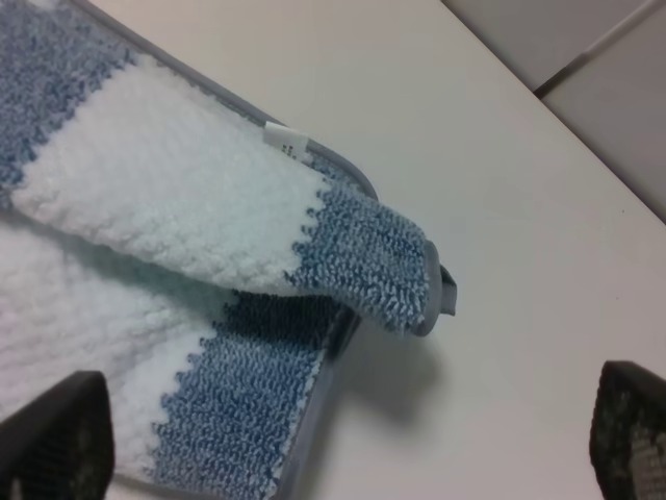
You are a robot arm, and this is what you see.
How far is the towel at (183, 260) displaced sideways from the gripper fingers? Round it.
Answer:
For the towel at (183, 260): 5cm to the left.
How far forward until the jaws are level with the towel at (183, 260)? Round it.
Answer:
Roughly 10cm ahead of the tips.
